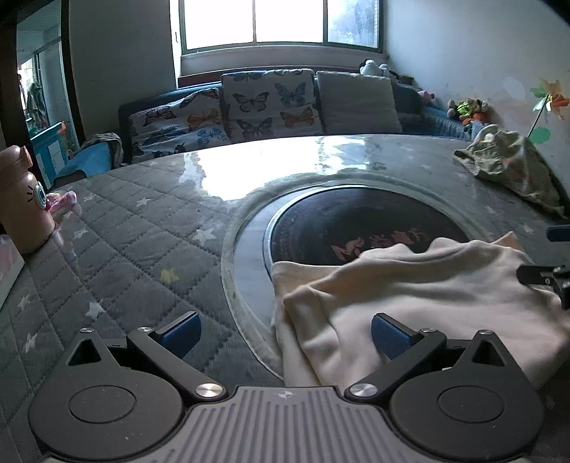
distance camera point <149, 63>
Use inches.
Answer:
From where the picture was taken, point <149, 63> is about 51.9 in away.
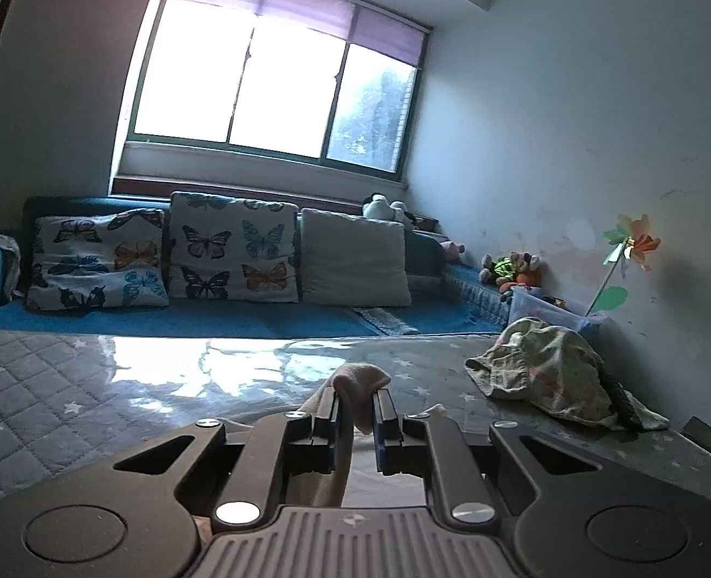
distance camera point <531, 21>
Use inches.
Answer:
From where the picture was taken, point <531, 21> is about 79.4 in away.
